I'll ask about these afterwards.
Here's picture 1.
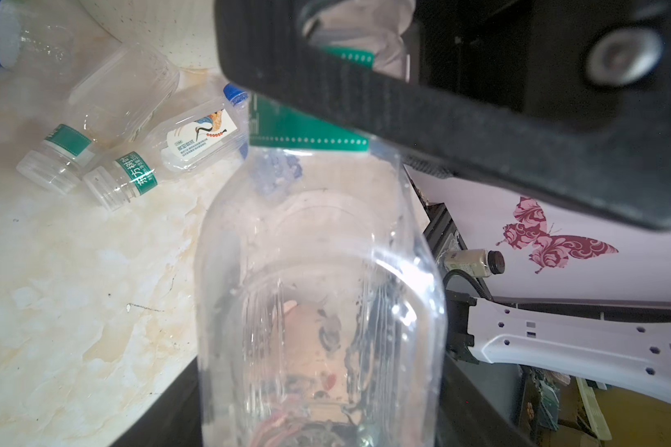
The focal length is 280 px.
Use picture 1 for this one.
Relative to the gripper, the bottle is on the left.
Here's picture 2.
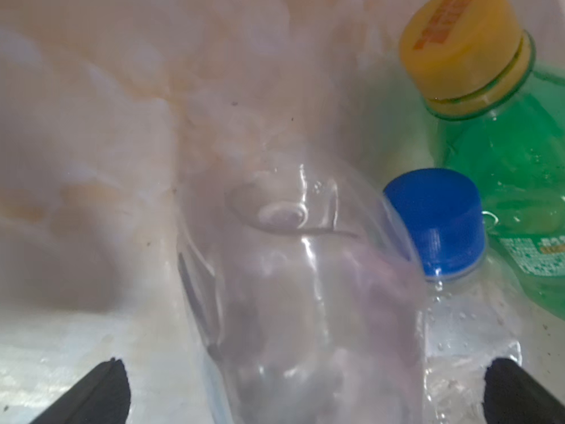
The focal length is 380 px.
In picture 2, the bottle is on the right.
